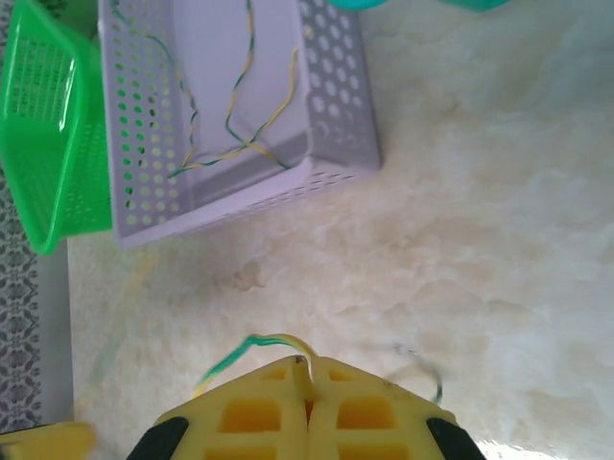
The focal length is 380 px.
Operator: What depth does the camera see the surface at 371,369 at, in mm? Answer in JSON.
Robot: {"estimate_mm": 262}
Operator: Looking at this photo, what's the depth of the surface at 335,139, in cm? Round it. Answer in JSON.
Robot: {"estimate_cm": 21}
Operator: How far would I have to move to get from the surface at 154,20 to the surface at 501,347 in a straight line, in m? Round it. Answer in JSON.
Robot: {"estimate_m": 0.46}
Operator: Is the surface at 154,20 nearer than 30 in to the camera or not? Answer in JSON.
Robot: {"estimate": true}
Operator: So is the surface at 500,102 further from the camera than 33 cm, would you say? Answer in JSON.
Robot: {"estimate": false}
